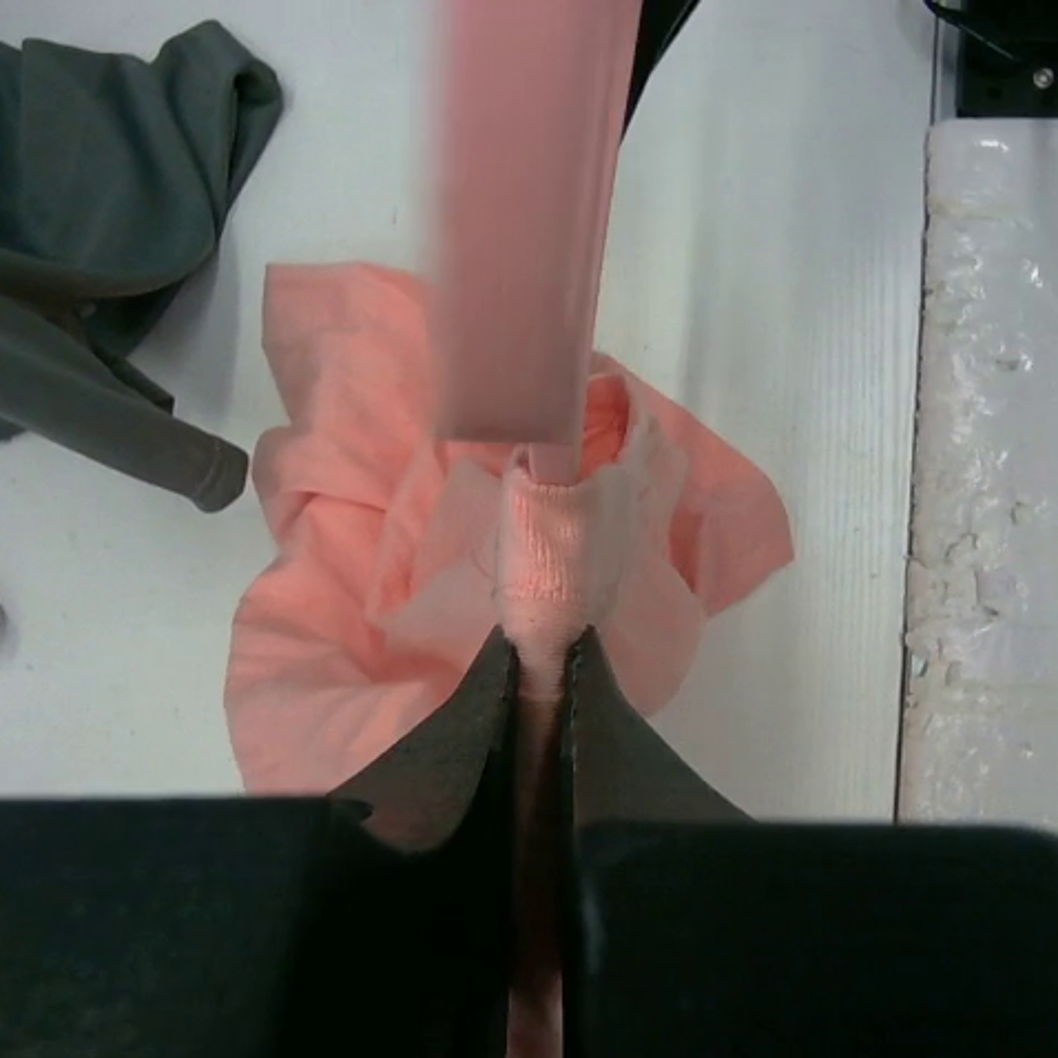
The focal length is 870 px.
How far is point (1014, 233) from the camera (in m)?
0.41
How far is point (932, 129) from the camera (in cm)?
42.6
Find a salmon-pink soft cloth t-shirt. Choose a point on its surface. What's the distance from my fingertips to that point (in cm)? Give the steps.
Where the fingertips would meet: pixel (539, 681), depth ~ 14.8 cm
Salmon-pink soft cloth t-shirt: pixel (419, 541), depth ~ 37.2 cm
Ahead = object depth - fingertip depth = 37.2 - 14.8 = 22.4 cm
Right of the fingertips ~ -6.4 cm
Down from the fingertips ~ -2.3 cm
Straight-line distance = sqrt(ahead**2 + right**2 + down**2) = sqrt(22.4**2 + (-6.4)**2 + (-2.3)**2) = 23.4 cm
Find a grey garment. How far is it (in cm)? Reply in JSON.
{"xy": [49, 193], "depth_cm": 44.5}
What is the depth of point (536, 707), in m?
0.11
